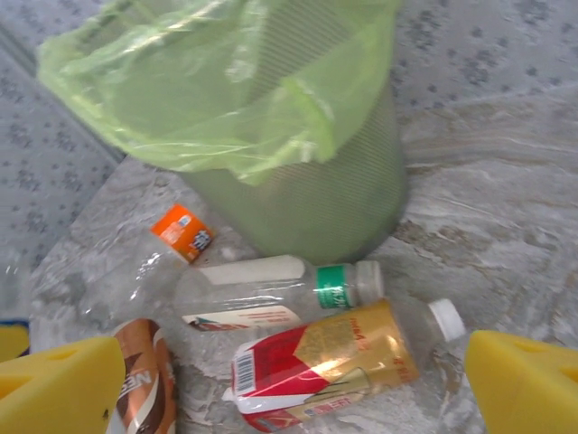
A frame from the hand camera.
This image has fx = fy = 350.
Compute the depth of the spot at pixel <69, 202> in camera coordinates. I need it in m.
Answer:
That's 0.773 m.
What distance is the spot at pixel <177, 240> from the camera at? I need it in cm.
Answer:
I'd say 44.1 cm.
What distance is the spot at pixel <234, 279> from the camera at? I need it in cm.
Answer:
Roughly 34.6 cm from the viewpoint.
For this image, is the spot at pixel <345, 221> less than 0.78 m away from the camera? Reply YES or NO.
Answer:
YES
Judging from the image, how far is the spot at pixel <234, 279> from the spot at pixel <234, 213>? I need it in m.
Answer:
I'd say 0.066 m.
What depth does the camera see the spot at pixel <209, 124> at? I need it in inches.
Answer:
It's 8.2 in away.
